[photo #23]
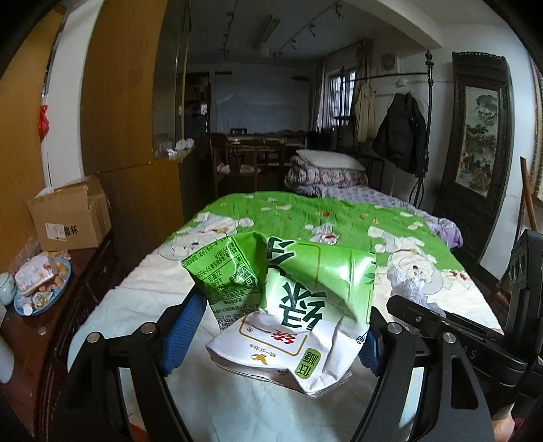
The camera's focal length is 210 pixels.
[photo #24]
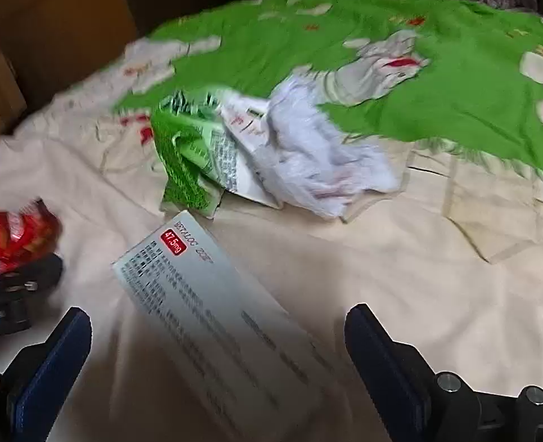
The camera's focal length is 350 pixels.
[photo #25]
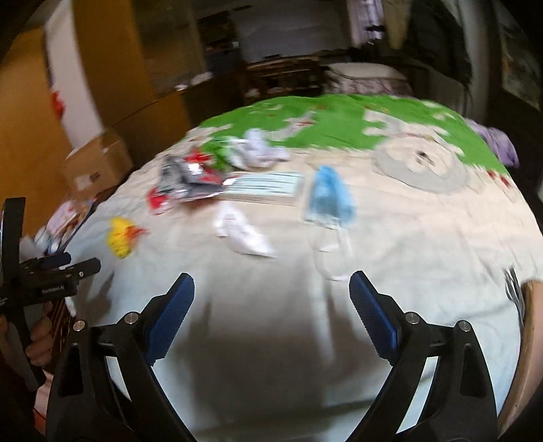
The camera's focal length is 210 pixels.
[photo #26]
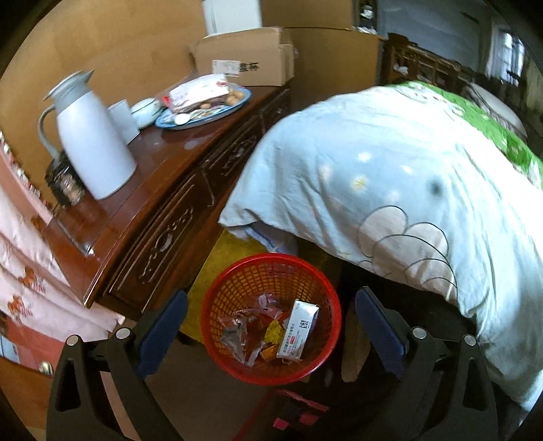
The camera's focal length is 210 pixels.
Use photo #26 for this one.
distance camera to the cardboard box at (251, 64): 62 cm
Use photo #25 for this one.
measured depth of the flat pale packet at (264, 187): 24 cm
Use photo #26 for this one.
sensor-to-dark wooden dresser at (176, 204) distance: 42 cm
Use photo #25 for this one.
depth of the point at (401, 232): 18 cm
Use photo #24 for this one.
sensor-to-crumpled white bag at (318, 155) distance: 16 cm
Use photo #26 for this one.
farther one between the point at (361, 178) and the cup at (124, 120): The cup at (124, 120)
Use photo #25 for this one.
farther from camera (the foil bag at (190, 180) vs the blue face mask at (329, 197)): The foil bag
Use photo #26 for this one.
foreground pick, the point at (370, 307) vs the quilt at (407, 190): The point at (370, 307)
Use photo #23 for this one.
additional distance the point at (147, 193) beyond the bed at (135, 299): 52 cm
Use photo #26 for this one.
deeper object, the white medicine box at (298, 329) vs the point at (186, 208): The point at (186, 208)
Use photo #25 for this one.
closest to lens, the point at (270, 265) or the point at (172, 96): The point at (270, 265)
